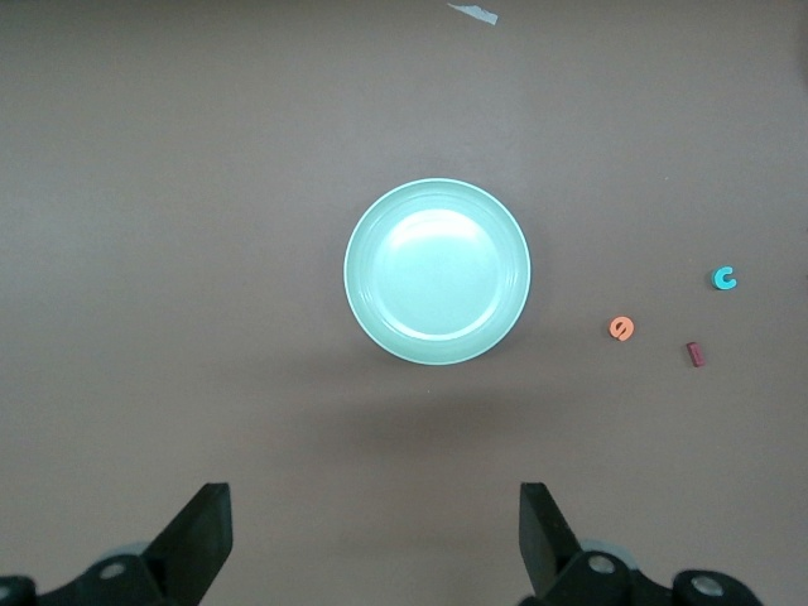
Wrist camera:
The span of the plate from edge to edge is 196 millimeters.
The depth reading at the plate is 537 millimeters.
